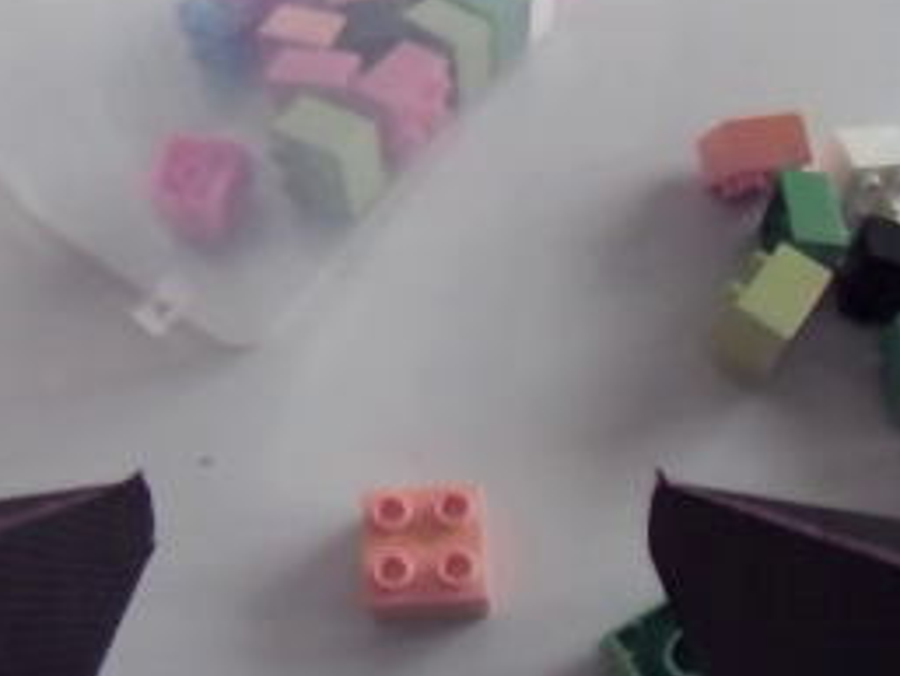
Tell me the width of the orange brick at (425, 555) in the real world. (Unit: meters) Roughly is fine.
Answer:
0.03 meters
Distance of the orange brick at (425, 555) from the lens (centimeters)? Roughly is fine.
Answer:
19 centimeters
